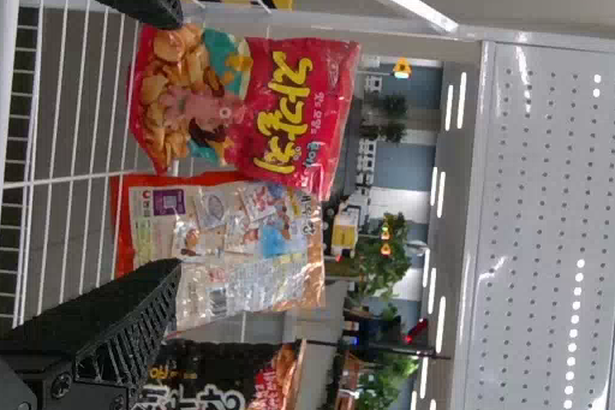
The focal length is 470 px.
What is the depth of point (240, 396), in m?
0.474
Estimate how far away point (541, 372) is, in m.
0.533
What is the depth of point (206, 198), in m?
0.481
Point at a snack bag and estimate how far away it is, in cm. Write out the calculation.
Location: (257, 105)
Edge pixels: (133, 90), (345, 122)
Size in the image = sqrt((345 - 133)^2 + (122 - 90)^2) = 214 px
Actual size: about 21.2 cm
Depth = focal length * actual size / size in the image = 470 * 21.2 / 214 = 46.6 cm
